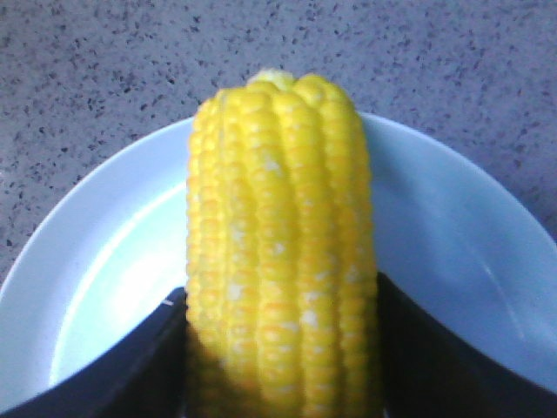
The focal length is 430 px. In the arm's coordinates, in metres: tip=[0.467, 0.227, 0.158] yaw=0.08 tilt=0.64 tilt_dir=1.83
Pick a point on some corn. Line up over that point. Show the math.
Corn: pixel (281, 285)
Going straight down, the gripper lands at: (286, 316)
Gap right in the picture: about 0.002 m
Gap up in the picture: about 0.006 m
Picture right, in the arm's axes = (cos(yaw), sin(yaw)) = (cos(0.08), sin(0.08)) = (0.997, 0.080)
Picture up, in the arm's axes = (-sin(yaw), cos(yaw)) = (-0.080, 0.997)
Move = gap right * picture right + gap up * picture up = 0.002 * (0.997, 0.080) + 0.006 * (-0.080, 0.997) = (0.002, 0.006) m
New position = tip + move = (0.467, 0.227) + (0.002, 0.006) = (0.469, 0.233) m
Length of the move = sqrt(0.002^2 + 0.006^2) = 0.006 m
Lined up before moving (within 0.02 m)? 0.006 < 0.02, so yes
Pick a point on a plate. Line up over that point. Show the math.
Plate: pixel (459, 244)
Going straight down, the gripper lands at: (286, 316)
Gap right in the picture: about 0.052 m
Gap up in the picture: about 0.021 m
Picture right, in the arm's axes = (cos(yaw), sin(yaw)) = (cos(0.08), sin(0.08)) = (0.997, 0.080)
Picture up, in the arm's axes = (-sin(yaw), cos(yaw)) = (-0.080, 0.997)
Move = gap right * picture right + gap up * picture up = 0.052 * (0.997, 0.080) + 0.021 * (-0.080, 0.997) = (0.050, 0.025) m
New position = tip + move = (0.467, 0.227) + (0.050, 0.025) = (0.517, 0.252) m
Length of the move = sqrt(0.050^2 + 0.025^2) = 0.056 m
Lined up before moving (within 0.02 m)? 0.056 >= 0.02, so no
